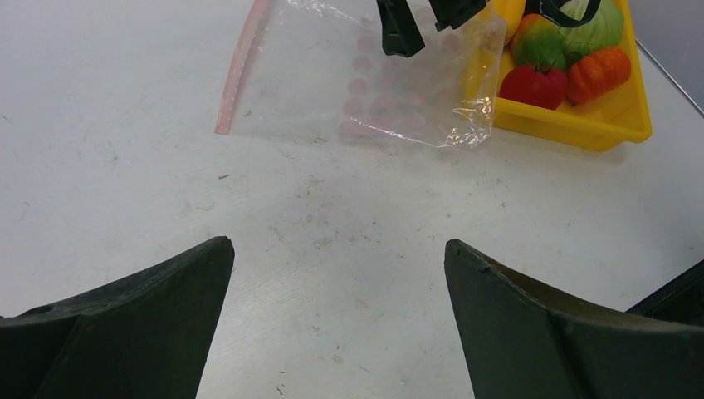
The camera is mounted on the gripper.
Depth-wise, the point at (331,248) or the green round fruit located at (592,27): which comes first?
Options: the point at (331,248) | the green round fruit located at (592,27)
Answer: the point at (331,248)
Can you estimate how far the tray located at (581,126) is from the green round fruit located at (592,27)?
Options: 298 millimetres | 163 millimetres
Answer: 163 millimetres
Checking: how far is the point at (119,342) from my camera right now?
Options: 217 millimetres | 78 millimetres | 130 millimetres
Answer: 78 millimetres
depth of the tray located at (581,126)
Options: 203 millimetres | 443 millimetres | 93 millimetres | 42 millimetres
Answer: 443 millimetres
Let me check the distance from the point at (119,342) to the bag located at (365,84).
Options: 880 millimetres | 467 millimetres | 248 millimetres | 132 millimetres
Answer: 467 millimetres
